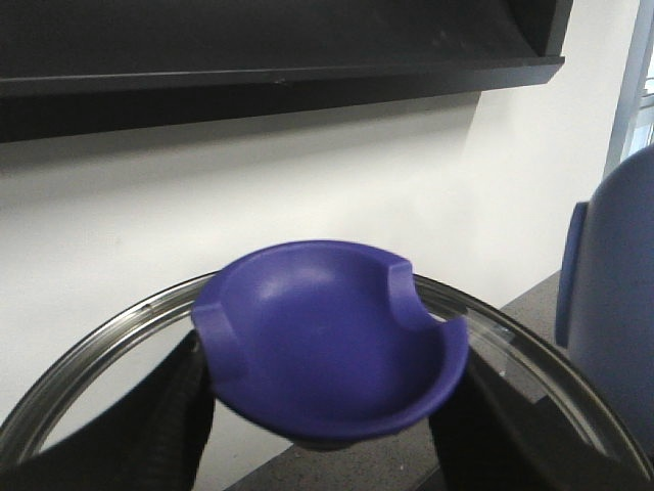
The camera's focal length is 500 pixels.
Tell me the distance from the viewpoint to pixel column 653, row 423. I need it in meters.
0.162 m

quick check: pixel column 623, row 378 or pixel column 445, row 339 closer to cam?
Pixel column 445, row 339

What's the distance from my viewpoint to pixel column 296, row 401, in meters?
0.100 m

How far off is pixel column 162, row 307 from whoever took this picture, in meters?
0.177 m

